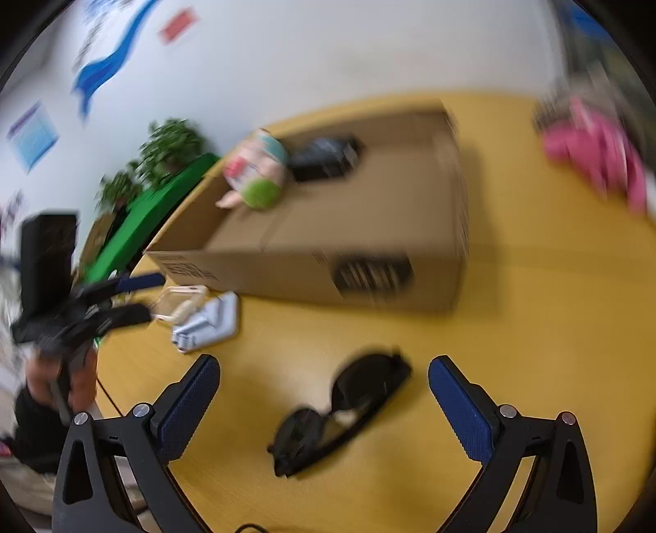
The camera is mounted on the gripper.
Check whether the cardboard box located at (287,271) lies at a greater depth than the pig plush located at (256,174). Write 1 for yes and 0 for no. 0
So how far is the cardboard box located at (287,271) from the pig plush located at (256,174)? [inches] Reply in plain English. Best guess: 9.4 inches.
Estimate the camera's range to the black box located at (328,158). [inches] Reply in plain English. Close to 14.6 inches.
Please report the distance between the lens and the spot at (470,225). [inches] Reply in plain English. Close to 9.9 inches.
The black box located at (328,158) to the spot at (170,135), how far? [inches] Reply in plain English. Around 45.2 inches.
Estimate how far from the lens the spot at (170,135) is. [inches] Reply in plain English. Around 37.9 inches.
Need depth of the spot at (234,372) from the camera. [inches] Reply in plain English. Somewhere near 9.9 inches.
